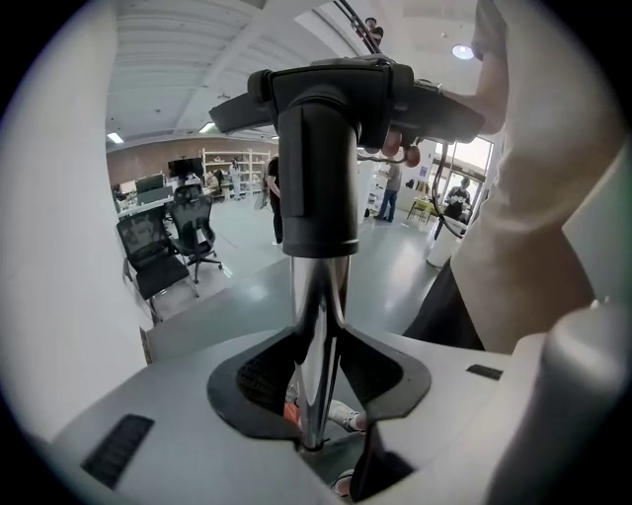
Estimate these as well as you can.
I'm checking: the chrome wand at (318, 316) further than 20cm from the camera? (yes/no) no
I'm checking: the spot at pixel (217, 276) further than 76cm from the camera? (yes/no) yes
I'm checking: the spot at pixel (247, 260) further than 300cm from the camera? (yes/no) no
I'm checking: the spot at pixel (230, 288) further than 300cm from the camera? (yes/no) no
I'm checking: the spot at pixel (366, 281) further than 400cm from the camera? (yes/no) no
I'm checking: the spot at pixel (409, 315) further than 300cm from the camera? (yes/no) no
